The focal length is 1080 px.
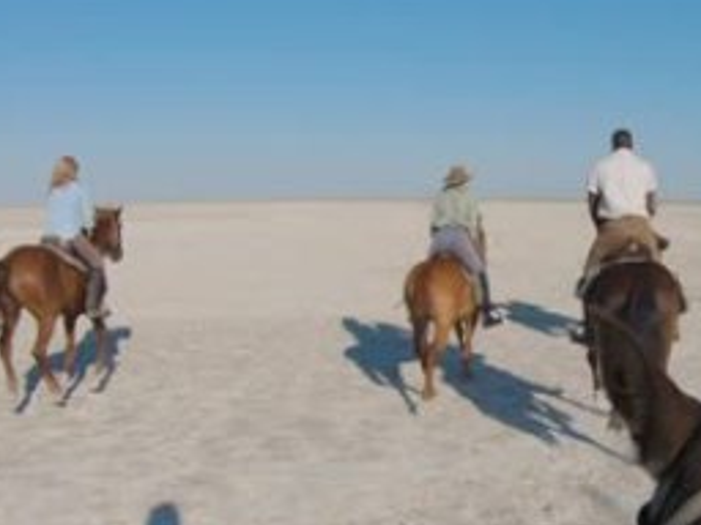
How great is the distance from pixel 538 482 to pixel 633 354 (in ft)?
26.1

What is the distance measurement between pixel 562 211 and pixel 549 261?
41819 mm

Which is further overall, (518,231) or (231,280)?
(518,231)

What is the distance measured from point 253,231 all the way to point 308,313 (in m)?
29.7

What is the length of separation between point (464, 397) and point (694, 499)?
1184 centimetres

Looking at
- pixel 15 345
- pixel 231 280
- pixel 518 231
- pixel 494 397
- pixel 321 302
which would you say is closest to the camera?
pixel 494 397

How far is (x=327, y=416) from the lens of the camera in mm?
12548

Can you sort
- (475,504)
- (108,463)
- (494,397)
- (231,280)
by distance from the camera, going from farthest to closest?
(231,280), (494,397), (108,463), (475,504)

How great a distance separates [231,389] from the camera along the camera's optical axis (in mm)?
14156

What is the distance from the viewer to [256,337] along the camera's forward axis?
18420mm

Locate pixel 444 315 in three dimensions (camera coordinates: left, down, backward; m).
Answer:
(-1.14, 0.64, -12.89)

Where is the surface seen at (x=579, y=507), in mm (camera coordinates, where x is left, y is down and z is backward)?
(-1892, 2032, -8681)

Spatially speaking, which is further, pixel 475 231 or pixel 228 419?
pixel 475 231

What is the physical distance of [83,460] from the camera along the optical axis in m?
10.8

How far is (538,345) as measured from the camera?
56.6ft

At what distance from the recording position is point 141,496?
31.4ft

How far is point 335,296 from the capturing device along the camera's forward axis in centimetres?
2454

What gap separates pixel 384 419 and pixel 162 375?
4.01 metres

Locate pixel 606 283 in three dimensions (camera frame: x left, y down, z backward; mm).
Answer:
(-2489, 195, -10265)

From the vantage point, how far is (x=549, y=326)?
19.6m

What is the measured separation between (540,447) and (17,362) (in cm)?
885

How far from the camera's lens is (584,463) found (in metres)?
10.0

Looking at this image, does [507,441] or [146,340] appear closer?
[507,441]
